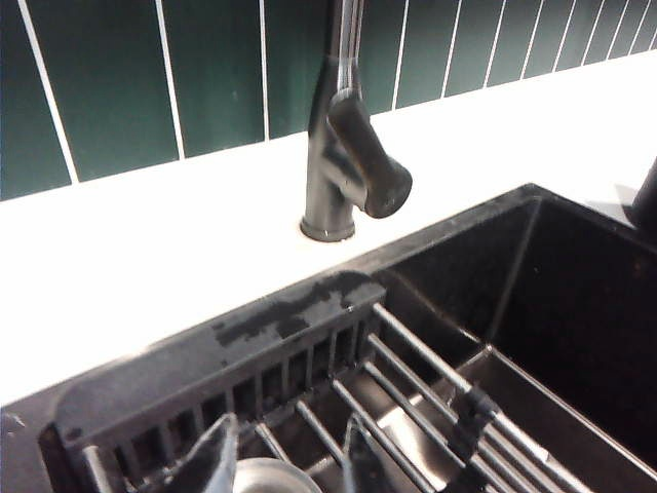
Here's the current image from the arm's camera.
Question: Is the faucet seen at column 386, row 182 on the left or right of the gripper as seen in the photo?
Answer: Right

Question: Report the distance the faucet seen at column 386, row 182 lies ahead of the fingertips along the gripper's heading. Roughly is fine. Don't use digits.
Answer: Two hundred eighteen millimetres

